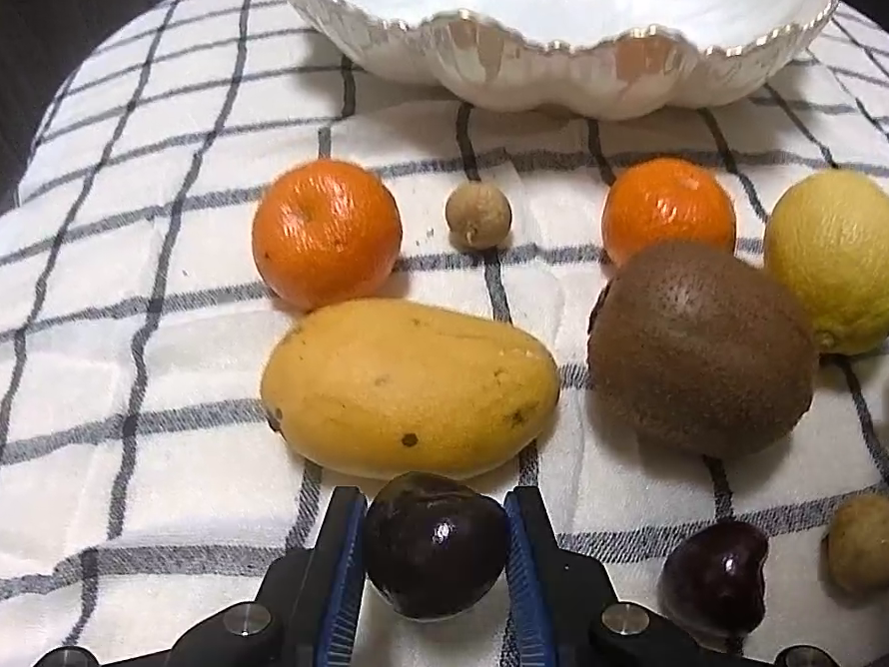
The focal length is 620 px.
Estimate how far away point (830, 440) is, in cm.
15.9
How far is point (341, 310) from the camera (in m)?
0.156
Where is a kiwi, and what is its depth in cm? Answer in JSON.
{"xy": [699, 348], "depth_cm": 13.2}
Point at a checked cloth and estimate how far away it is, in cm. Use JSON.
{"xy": [78, 470], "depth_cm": 16.6}
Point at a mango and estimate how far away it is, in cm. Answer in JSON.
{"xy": [378, 384], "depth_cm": 14.0}
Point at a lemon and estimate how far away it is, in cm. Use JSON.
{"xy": [838, 241], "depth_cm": 14.8}
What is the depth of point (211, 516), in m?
0.157
